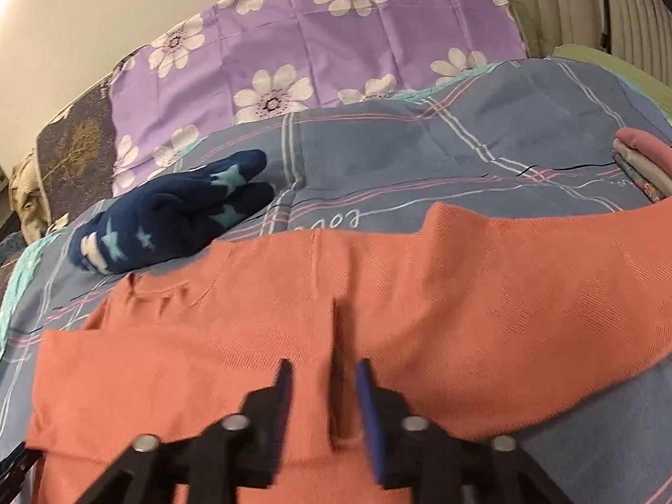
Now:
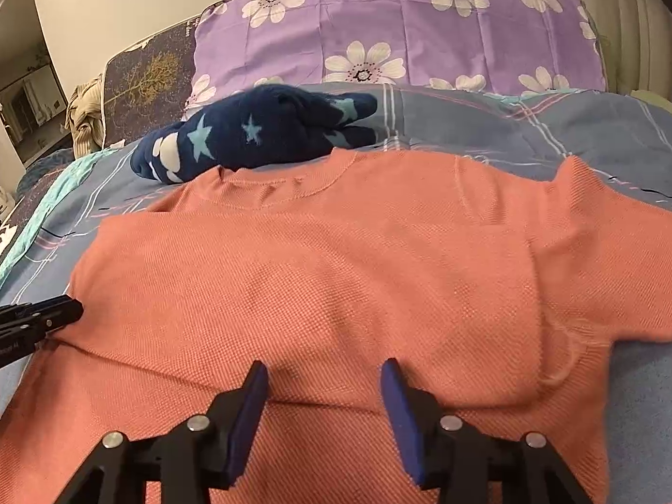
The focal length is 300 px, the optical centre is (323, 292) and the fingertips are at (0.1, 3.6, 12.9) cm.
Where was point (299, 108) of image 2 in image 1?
[178, 205]
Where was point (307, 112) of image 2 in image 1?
[188, 202]
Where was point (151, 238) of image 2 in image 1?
[85, 359]
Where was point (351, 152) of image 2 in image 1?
[228, 242]
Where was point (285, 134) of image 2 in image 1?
[172, 234]
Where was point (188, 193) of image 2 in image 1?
[109, 307]
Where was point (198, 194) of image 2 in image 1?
[115, 310]
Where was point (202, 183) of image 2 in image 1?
[117, 297]
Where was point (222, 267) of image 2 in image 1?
[136, 381]
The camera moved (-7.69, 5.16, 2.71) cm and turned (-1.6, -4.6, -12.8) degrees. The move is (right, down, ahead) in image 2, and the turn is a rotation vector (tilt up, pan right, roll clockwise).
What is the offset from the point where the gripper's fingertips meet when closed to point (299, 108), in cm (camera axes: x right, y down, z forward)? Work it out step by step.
Same point in image 1: (178, 205)
Lens distortion: too large to triangulate
Depth by eye ≈ 24.9 cm
Right of the camera ≈ -2.3 cm
Down from the camera ≈ -17.7 cm
From the fingertips = (right, down, depth) - fingertips = (-2.3, -17.7, 24.9) - (0.1, 3.6, 12.9) = (-2.4, -21.3, 12.0) cm
Would the fingertips close on that exact spot? no
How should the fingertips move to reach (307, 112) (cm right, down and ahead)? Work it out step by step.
Same point in image 1: (188, 202)
Lens distortion: too large to triangulate
Depth by eye ≈ 25.9 cm
Right of the camera ≈ -1.6 cm
Down from the camera ≈ -17.9 cm
From the fingertips = (right, down, depth) - fingertips = (-1.6, -17.9, 25.9) - (0.1, 3.6, 12.9) = (-1.7, -21.5, 13.0) cm
Would the fingertips close on that exact spot? no
